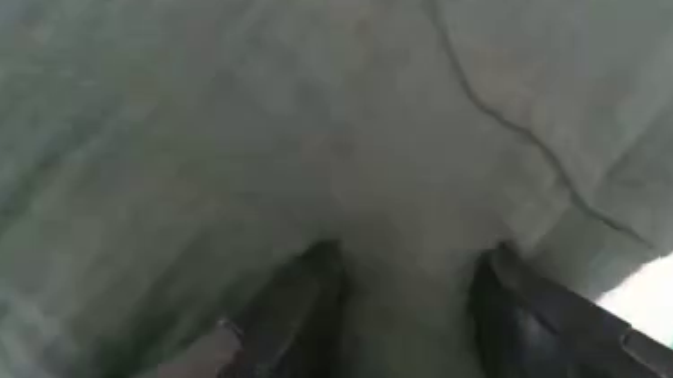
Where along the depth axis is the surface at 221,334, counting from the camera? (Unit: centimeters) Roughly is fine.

Approx. 7 centimeters.

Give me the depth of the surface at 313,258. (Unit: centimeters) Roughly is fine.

Approx. 10 centimeters.

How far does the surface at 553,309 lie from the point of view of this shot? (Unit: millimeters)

Approx. 80 millimeters.

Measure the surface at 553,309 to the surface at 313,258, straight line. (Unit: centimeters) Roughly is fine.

Approx. 4 centimeters.

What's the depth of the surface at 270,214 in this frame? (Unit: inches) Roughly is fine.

Approx. 4 inches.

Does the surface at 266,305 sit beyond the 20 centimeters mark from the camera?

No.

